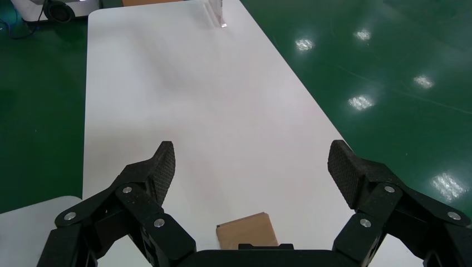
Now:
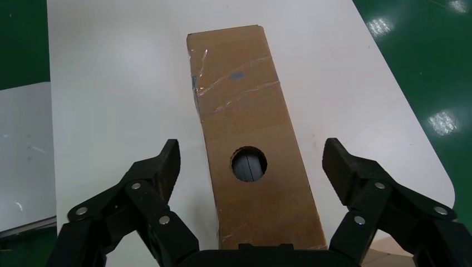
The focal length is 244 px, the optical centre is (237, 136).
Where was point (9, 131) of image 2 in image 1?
[23, 253]
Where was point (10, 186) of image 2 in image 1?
out of view
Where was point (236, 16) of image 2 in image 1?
[237, 144]
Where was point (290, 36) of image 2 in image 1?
[284, 158]
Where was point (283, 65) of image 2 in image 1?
[281, 184]
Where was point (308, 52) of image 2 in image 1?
[300, 170]
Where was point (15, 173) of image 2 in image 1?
out of view
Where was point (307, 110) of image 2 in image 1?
[307, 226]
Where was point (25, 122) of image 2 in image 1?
[40, 241]
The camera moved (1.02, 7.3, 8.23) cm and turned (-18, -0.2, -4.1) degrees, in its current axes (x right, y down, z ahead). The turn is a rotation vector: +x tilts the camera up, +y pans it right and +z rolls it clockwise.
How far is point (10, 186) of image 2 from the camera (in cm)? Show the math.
Same point in image 1: out of view, so can't triangulate
Depth by eye ≈ 59.8 cm
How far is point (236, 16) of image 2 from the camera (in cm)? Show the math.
Same point in image 1: (237, 144)
Lens distortion: small
With the camera's turn undone = (237, 144) rotated by (18, 0.2, 4.1) degrees = (240, 66)
Disparity in y = 66 - 16 = 50 px
Pixels from centre = 66 - 136 = -70 px
Depth = (focal length * move down - pixels from centre * move ahead) / disparity = (244 * 7.3 - (-70) * 8.23) / 50 = (1781.2 - (-576.1)) / 50 = 2357.3 / 50 = 47.1 cm
